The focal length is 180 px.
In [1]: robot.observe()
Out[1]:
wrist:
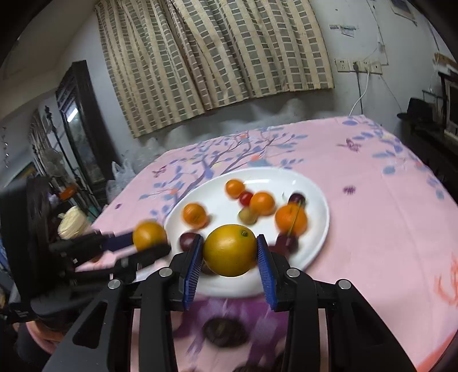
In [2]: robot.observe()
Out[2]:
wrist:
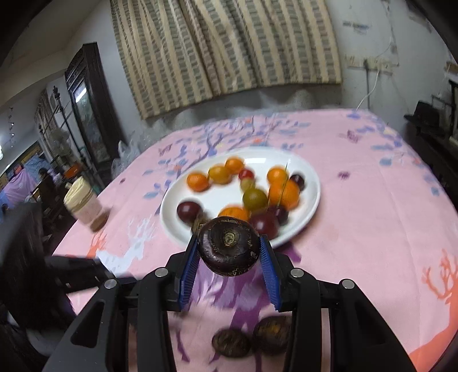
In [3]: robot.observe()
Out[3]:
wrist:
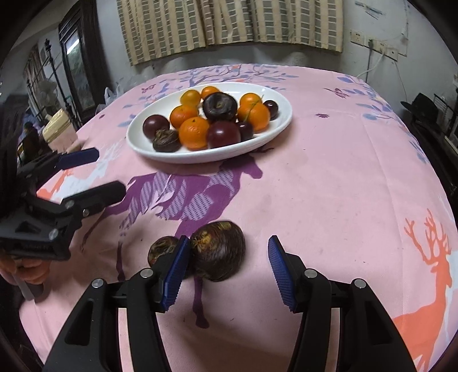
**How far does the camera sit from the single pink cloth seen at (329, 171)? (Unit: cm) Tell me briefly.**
I'd estimate 17 cm.

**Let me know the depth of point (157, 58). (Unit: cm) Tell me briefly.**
It's roughly 94 cm from the lens.

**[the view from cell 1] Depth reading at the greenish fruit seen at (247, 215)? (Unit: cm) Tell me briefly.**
The greenish fruit seen at (247, 215) sits about 26 cm away.

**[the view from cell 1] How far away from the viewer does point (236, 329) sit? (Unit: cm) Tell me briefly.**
That's 14 cm.

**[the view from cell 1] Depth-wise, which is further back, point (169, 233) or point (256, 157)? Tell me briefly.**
Farther: point (256, 157)

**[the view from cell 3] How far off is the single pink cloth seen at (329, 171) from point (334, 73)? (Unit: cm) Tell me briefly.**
54 cm or so.

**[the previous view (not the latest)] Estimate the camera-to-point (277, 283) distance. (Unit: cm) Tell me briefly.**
Maybe 7 cm.

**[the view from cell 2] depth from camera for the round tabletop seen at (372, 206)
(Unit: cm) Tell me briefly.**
Roughly 20 cm from the viewpoint.

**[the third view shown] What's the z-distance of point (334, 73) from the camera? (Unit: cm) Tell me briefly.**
43 cm.

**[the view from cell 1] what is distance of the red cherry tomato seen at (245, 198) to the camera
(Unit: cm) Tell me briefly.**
About 29 cm.

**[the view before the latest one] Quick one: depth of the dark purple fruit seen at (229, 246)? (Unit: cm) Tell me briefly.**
The dark purple fruit seen at (229, 246) sits about 11 cm away.

